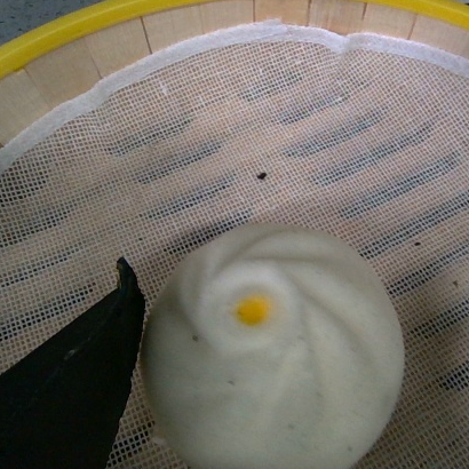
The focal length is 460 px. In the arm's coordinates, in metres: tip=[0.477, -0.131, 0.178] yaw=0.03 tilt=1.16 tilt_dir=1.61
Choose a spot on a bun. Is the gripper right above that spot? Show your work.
Bun: at (272, 360)
Where the gripper would land: (328, 296)
Gap right in the picture ≈ -0.013 m
Gap up in the picture ≈ -0.018 m
Picture right, in the arm's axes = (cos(yaw), sin(yaw)) = (cos(0.03), sin(0.03)) = (1.000, 0.030)
Picture up, in the arm's axes = (-sin(yaw), cos(yaw)) = (-0.030, 1.000)
Move = gap right * picture right + gap up * picture up = -0.013 * (1.000, 0.030) + (-0.018) * (-0.030, 1.000) = (-0.012, -0.018) m
New position = tip + move = (0.477, -0.131) + (-0.012, -0.018) = (0.465, -0.149) m
Length of the move = sqrt((-0.012)^2 + (-0.018)^2) = 0.022 m
Lined up (within 0.02 m)? 0.022 >= 0.02, so no
